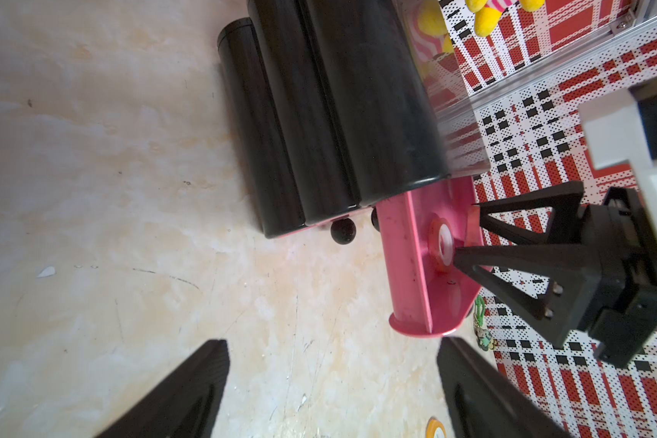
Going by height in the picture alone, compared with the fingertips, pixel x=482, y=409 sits lower.
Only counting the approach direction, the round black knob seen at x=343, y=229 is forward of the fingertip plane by 19 cm.
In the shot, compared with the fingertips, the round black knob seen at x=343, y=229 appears higher.
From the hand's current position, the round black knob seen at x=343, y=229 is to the right.
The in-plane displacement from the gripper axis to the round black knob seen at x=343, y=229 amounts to 1 cm to the right and 7 cm down.
